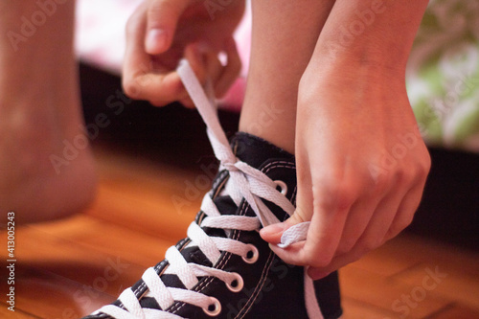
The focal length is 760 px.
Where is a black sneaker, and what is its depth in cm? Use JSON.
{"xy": [231, 244], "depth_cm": 48.3}
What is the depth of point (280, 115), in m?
0.49
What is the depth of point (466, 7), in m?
0.67
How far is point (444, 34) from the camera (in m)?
0.69
